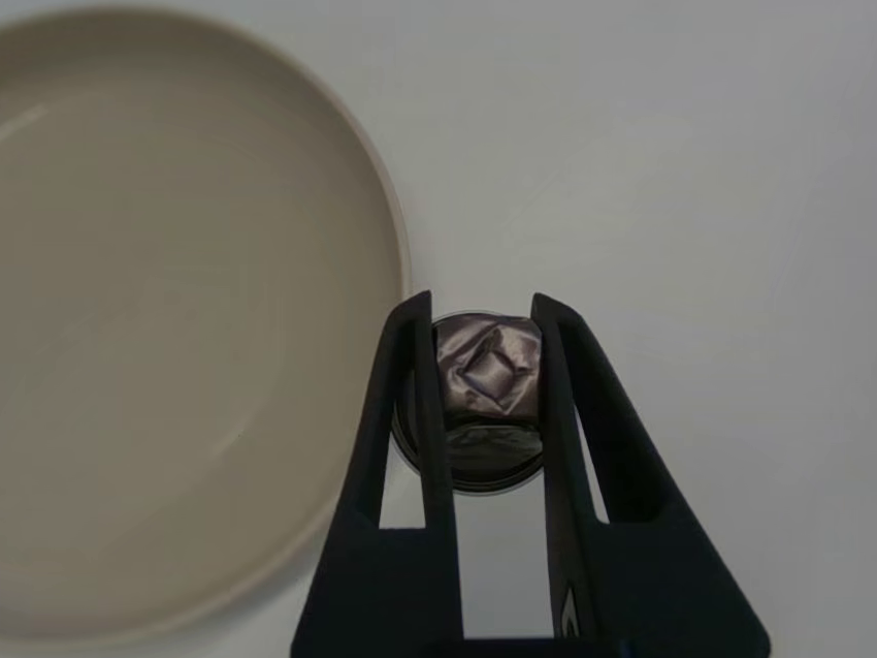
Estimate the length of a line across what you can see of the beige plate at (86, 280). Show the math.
Actual size ≈ 21.3 cm
Edge pixels: (85, 11), (85, 643)
Size in pixels = 643 - 11 = 632 px
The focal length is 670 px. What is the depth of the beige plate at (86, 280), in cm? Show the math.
Distance = focal length · actual size / size in pixels = 670 · 21.3 / 632 = 22.6 cm
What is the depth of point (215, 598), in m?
0.20
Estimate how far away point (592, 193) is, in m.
0.25
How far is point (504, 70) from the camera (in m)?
0.26
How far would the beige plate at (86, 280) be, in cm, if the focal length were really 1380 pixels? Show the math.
Distance = focal length · actual size / size in pixels = 1380 · 21.3 / 632 = 46.5 cm
